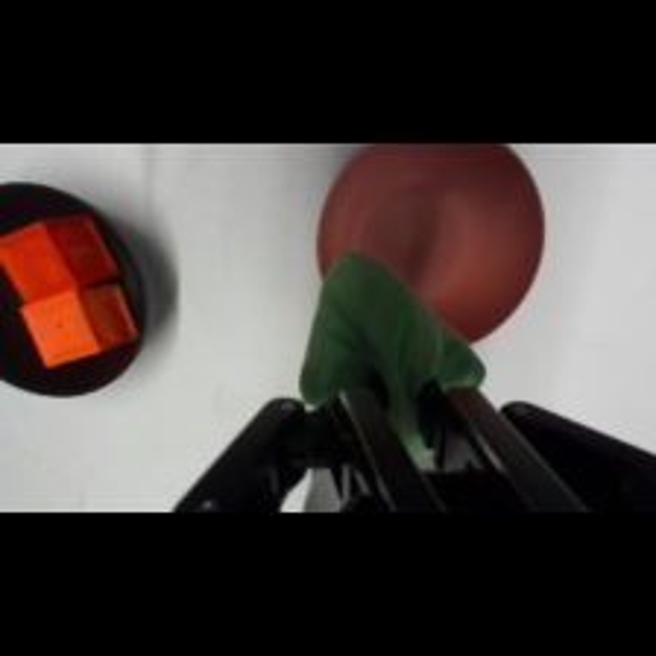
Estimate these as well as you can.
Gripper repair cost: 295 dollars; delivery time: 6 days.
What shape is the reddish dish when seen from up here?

Round

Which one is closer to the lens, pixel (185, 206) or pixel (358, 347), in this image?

Pixel (358, 347)

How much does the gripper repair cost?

The gripper repair costs 295 dollars.

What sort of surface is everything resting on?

Everything is resting on a plain, whitish surface.

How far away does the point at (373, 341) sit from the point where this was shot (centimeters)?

13.7 cm

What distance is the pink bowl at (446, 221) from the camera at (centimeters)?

32.0 cm

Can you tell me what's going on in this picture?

A black gripper is holding a green, leaf-like piece of soft material near a reddish bowl, with a dark round container holding orange blocks off to the left.

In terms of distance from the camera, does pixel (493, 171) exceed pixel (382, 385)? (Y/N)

Y

